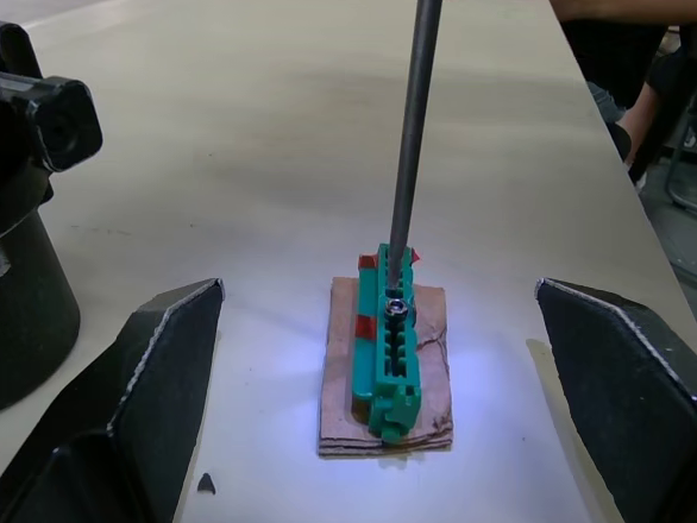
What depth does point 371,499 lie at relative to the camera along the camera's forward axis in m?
0.087

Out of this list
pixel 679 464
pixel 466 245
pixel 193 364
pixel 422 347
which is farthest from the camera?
pixel 466 245

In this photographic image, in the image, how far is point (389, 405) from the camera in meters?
0.089

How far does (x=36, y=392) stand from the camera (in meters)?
0.100

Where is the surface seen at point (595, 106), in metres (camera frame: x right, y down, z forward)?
(0.139, -0.088, 0.263)

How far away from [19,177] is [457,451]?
3.77 inches

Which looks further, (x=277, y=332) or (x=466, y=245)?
(x=466, y=245)

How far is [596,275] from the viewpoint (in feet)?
0.466

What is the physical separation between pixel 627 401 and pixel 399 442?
4.2 centimetres

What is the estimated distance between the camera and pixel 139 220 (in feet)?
0.494

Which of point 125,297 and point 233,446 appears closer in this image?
point 233,446

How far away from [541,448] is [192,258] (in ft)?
0.338

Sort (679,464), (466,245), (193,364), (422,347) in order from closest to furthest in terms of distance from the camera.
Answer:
(679,464), (193,364), (422,347), (466,245)

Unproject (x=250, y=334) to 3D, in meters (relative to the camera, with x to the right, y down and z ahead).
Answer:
(-0.024, 0.018, 0.116)

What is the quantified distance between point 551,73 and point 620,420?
29.2 centimetres

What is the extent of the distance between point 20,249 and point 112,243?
0.172 ft

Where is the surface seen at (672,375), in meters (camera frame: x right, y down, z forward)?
(0.044, 0.015, 0.063)

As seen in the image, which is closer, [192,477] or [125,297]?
[192,477]

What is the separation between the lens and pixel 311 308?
4.87 inches

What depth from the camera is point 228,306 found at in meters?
0.123

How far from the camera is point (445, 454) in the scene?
0.310 ft

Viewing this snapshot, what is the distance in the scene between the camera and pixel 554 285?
0.312ft

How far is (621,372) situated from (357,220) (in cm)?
9.9
